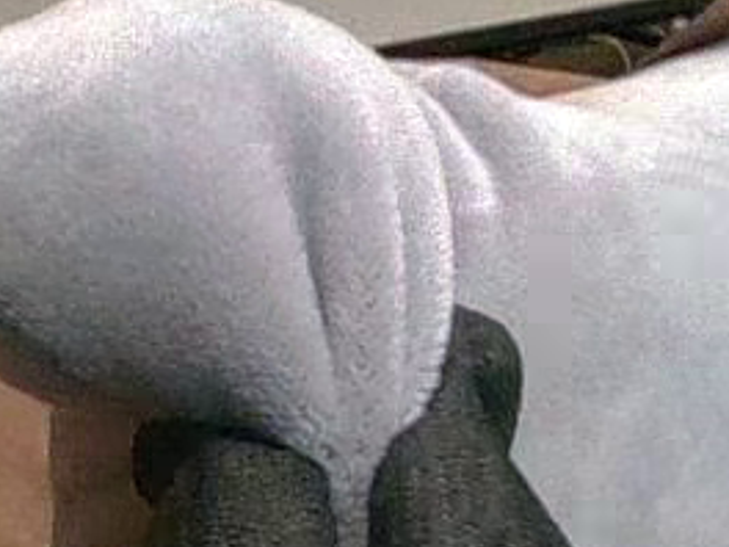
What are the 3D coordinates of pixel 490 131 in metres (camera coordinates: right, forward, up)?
(0.014, 0.128, 0.016)

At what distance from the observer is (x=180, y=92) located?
0.083 meters

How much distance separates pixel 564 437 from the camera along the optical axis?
0.113m

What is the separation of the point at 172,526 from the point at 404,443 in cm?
1.8

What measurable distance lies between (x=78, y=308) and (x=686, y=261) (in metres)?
0.074

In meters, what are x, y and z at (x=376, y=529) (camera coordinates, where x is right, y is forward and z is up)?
(0.001, 0.077, -0.018)

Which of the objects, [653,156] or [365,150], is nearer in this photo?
[365,150]

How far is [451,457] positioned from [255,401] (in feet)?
0.047

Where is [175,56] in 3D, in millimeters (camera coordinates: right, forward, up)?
(-14, 84, 16)

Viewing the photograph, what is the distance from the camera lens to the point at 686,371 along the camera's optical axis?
0.395 ft

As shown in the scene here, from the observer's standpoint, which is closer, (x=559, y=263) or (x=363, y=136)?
(x=363, y=136)

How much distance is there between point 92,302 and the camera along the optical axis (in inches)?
3.14

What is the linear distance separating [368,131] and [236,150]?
0.043ft

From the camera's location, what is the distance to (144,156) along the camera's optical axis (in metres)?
0.080

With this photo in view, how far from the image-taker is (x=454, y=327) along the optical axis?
0.097 metres

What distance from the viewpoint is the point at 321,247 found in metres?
0.087

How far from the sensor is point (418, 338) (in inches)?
3.48

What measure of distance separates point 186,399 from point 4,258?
0.017 metres

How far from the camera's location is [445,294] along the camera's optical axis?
0.310ft

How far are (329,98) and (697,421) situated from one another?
0.054 metres

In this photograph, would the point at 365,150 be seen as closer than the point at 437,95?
Yes
